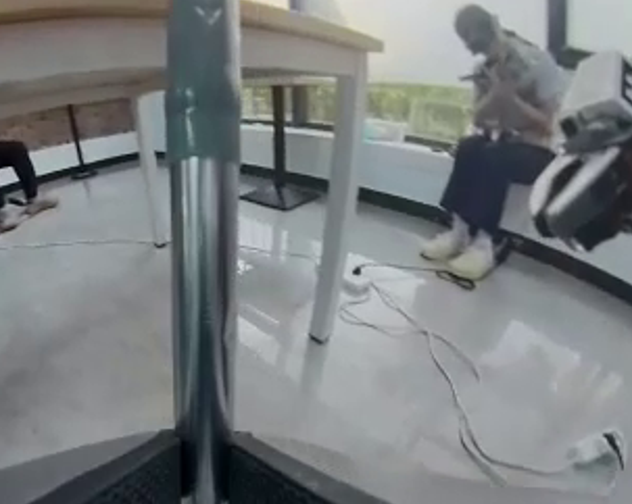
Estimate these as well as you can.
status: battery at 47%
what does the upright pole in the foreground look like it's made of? shiny metal
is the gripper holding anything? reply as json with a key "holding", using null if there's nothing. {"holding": null}
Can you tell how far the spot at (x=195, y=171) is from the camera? About 8.2 cm
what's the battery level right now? 47%
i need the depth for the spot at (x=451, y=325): About 102.9 cm
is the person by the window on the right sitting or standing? they're sitting down.
